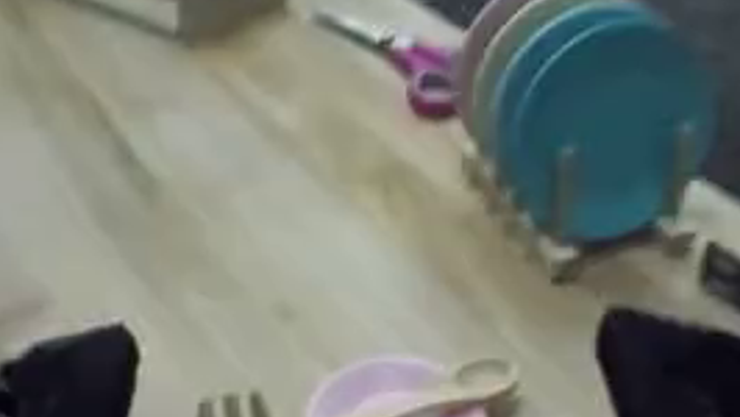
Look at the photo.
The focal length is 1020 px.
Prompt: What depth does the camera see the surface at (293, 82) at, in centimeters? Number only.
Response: 72.5

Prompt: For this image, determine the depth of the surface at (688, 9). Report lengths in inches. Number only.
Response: 112.7

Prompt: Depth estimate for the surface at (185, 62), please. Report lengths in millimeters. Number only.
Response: 756

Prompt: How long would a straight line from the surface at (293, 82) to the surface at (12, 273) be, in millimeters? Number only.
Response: 256

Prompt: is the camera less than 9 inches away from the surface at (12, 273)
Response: No.

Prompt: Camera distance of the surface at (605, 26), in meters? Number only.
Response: 0.494

